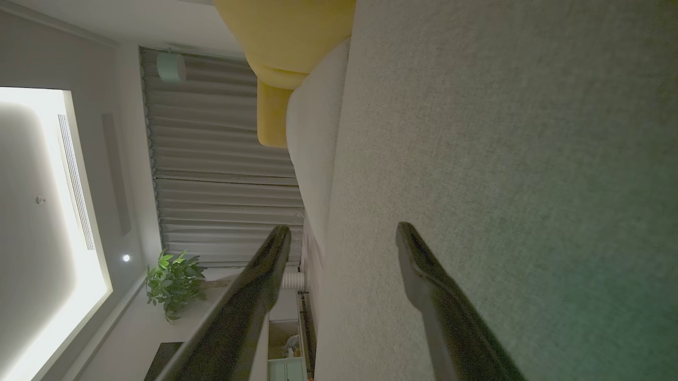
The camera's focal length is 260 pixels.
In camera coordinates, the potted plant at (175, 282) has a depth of 3.1 m.
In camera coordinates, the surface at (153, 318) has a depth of 3.1 m.
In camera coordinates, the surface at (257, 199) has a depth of 3.9 m.
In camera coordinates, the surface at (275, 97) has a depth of 2.6 m.
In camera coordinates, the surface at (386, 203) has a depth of 0.2 m.
